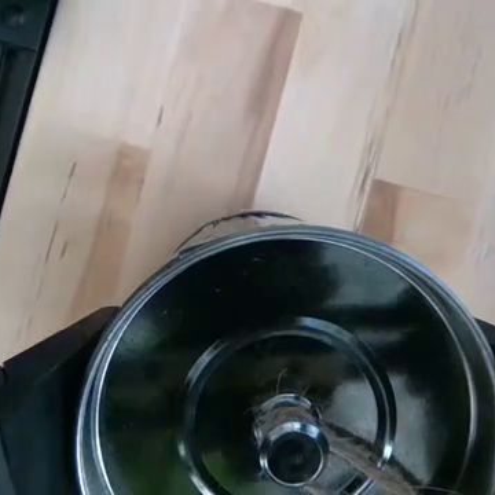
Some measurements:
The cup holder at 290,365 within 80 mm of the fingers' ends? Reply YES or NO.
YES
